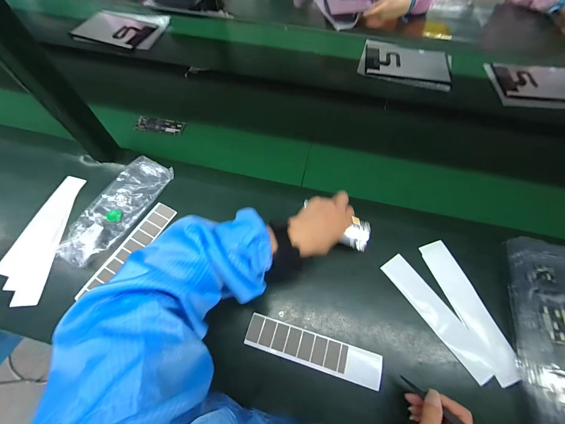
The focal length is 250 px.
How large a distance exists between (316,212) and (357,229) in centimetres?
12.7

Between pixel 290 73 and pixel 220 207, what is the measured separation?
0.871 metres

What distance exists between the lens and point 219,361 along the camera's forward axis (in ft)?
1.326

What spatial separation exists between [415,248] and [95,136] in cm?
68.2

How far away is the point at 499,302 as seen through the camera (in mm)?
424

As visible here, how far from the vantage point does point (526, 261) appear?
427 millimetres

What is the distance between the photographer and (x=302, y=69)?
1.086 metres

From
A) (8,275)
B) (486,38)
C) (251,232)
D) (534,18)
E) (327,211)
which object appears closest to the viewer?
(251,232)

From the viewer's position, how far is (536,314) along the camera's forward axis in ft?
1.262

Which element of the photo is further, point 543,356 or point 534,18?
point 534,18

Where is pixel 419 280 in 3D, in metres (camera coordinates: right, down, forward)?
(0.249, 0.124, 0.451)

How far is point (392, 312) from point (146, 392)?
37.6 cm

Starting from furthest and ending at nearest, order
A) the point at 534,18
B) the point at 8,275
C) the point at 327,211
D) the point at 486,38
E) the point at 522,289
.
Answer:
the point at 486,38, the point at 534,18, the point at 8,275, the point at 522,289, the point at 327,211

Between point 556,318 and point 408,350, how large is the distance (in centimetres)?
22.6

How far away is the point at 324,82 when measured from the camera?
3.538 ft

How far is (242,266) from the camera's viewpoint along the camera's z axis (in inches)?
11.12

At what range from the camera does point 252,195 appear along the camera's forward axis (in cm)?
56.0

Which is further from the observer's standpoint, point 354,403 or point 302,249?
point 354,403

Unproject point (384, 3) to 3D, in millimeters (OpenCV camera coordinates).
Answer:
(350, -714, 852)

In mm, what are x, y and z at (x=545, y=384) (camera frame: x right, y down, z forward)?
(385, 252, 363)

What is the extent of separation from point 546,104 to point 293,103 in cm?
81.5

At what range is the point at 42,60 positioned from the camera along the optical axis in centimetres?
39.5

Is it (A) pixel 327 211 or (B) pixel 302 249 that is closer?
(B) pixel 302 249
